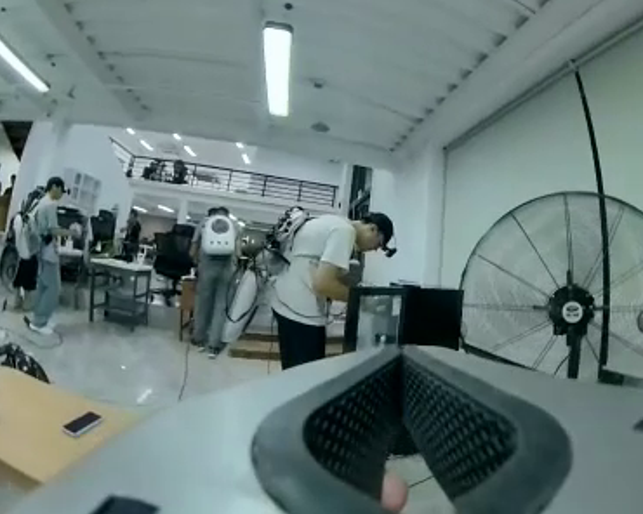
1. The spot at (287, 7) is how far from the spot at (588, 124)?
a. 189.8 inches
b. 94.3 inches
b
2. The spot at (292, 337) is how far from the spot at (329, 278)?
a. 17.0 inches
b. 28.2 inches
a
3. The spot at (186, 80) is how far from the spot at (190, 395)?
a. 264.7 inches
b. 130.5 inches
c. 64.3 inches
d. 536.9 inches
b
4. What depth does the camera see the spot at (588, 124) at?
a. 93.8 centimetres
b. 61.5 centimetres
a
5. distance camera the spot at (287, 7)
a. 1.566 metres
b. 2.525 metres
a
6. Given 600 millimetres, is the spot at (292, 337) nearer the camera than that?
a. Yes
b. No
b
